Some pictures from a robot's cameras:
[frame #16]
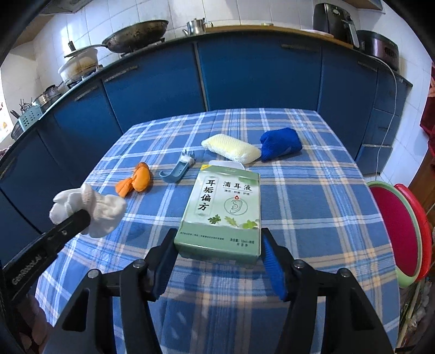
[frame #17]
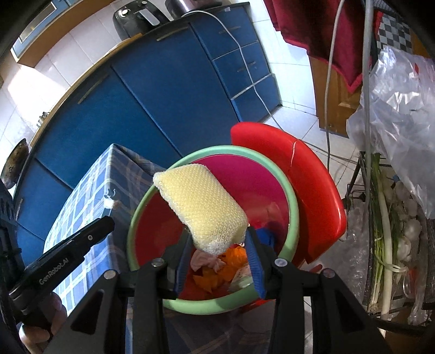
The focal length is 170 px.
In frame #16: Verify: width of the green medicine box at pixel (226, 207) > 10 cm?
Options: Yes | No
No
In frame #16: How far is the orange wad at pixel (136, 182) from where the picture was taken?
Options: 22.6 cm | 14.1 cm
22.6 cm
